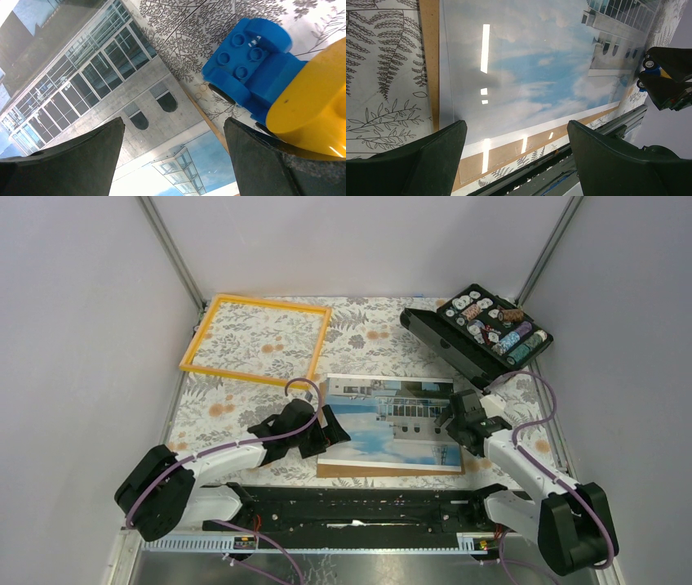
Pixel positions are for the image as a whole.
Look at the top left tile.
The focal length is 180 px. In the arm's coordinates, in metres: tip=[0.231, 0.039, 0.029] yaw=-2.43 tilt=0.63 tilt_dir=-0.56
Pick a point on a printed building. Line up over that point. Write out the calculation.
Printed building: at (102, 81)
Where the gripper would land: (178, 113)
Error right in the image ≈ -0.077 m
Error up in the image ≈ 0.028 m
Image right, in the arm's axes = (cos(yaw), sin(yaw)) = (cos(-2.43), sin(-2.43)) = (-0.757, -0.653)
Image up, in the arm's axes = (-sin(yaw), cos(yaw)) = (0.653, -0.757)
Move = error right × image right + error up × image up = -0.077 × (-0.757, -0.653) + 0.028 × (0.653, -0.757) = (0.077, 0.029) m
Goal = tip + move = (0.231, 0.039) + (0.077, 0.029) = (0.308, 0.068) m
Distance to move = √(0.077² + 0.029²) = 0.082 m
Lined up to begin with (within 0.02 m)? 0.082 ≥ 0.02, so no
